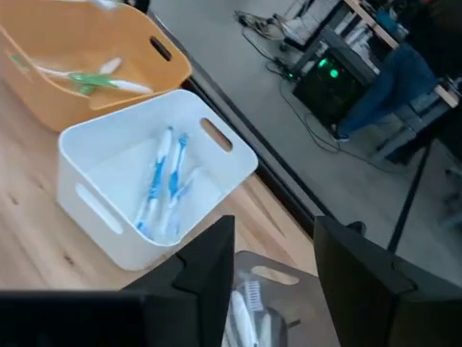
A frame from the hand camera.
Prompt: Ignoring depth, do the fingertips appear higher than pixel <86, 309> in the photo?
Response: Yes.

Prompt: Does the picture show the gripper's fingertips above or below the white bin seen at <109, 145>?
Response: In the picture, the gripper's fingertips are below the white bin seen at <109, 145>.

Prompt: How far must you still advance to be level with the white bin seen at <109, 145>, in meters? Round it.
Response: Still 0.24 meters.

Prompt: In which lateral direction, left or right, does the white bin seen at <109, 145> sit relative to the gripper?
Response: Hmm, left.

